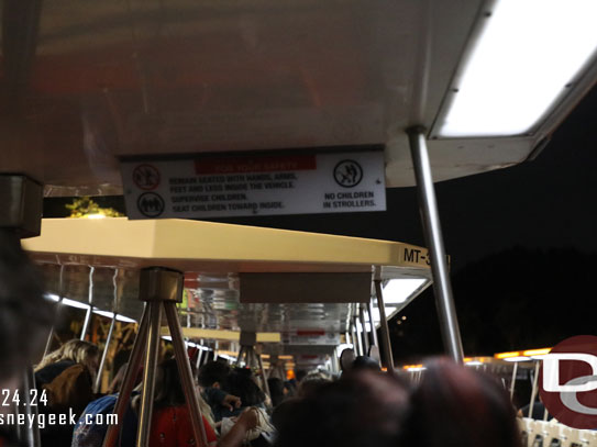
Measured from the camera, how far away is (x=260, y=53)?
7.96 feet

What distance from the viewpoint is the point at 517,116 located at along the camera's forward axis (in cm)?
297

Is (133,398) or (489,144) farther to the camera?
(133,398)

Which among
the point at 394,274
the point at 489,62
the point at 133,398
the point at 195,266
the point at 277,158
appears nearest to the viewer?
the point at 489,62

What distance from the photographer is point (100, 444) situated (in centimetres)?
454

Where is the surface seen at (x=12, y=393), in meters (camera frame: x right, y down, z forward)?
(-1.07, 0.64, 2.79)

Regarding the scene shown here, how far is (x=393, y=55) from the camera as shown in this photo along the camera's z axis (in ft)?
7.91

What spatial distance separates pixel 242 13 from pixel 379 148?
1.38m

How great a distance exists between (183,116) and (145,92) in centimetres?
27

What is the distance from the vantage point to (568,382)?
6.88 metres

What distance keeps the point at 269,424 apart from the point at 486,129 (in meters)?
3.91

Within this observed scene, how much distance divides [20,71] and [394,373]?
1.78 metres

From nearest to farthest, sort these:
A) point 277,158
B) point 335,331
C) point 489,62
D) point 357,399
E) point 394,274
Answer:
point 357,399, point 489,62, point 277,158, point 394,274, point 335,331

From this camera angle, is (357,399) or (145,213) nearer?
(357,399)

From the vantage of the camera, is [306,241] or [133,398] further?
[306,241]

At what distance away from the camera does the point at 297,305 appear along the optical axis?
12775mm

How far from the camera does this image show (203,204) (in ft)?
11.5

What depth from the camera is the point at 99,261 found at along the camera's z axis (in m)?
6.36

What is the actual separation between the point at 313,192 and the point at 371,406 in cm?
222

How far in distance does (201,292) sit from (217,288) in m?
0.92

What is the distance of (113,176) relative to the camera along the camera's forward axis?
3.96 meters

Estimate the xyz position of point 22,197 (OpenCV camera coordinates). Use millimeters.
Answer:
(-1394, -133, 3780)

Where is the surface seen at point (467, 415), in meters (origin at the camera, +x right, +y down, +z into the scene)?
(0.27, 0.31, 1.19)
